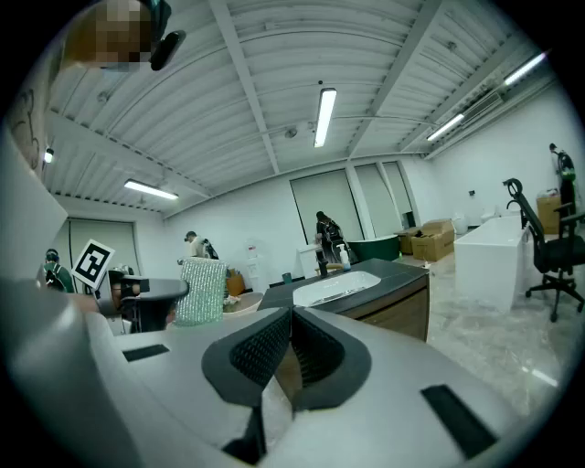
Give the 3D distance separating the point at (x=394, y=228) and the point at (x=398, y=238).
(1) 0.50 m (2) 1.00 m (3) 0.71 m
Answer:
3
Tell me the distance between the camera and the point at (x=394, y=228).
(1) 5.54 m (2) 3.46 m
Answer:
2
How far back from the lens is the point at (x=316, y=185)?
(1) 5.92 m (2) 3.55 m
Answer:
2
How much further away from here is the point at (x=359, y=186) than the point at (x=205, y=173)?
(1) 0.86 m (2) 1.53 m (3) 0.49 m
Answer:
1
